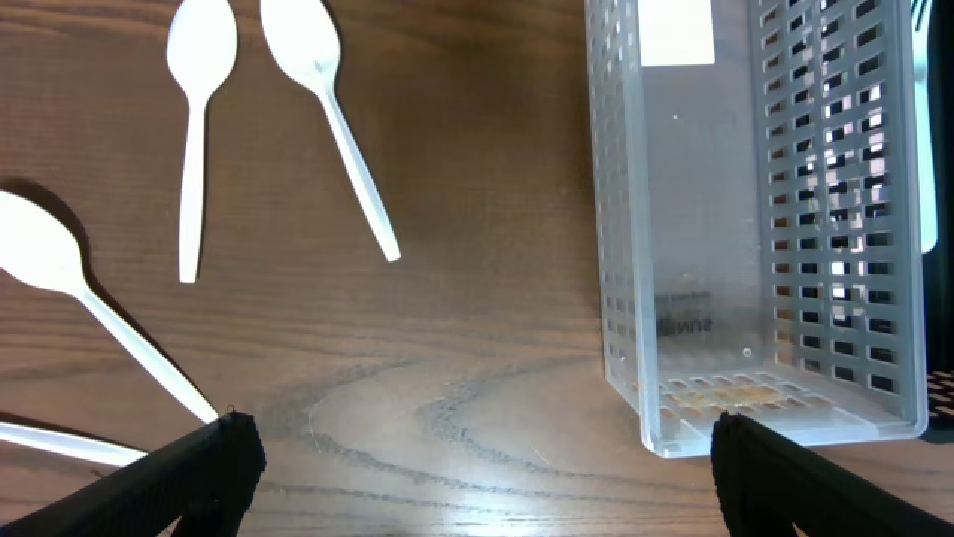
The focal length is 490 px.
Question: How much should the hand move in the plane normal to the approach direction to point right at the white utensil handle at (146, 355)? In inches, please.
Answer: 7.5 in to the left / 3.6 in down

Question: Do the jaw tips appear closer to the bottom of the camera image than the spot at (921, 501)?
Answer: no

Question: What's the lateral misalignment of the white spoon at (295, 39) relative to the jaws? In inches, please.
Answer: 4.2 in to the left

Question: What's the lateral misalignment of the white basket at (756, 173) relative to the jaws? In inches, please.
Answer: 6.8 in to the right

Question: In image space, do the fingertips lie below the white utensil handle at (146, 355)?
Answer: yes

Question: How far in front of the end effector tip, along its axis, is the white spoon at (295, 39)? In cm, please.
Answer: 23.7 cm

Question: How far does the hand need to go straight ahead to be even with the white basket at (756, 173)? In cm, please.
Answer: 22.8 cm

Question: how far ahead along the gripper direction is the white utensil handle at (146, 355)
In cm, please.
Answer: 15.3 cm

